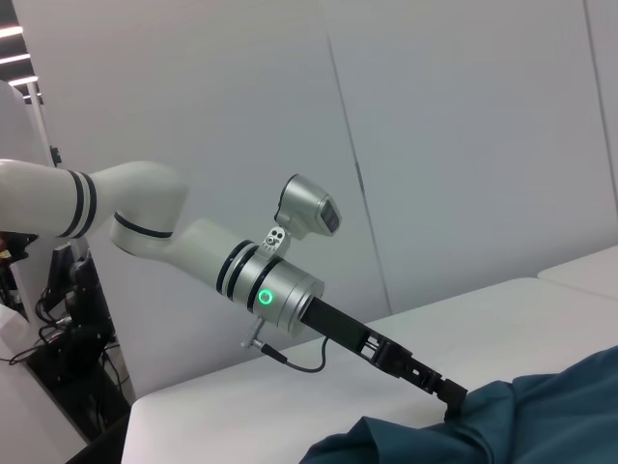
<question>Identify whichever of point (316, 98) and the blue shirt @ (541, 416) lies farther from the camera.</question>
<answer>Point (316, 98)</answer>
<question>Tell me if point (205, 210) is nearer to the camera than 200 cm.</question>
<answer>Yes</answer>
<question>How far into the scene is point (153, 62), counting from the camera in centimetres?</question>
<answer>88.4 cm</answer>
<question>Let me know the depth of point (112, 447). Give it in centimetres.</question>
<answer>85.6 cm</answer>
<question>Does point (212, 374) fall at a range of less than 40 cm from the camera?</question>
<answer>No</answer>
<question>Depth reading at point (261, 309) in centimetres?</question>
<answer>57.6 cm</answer>
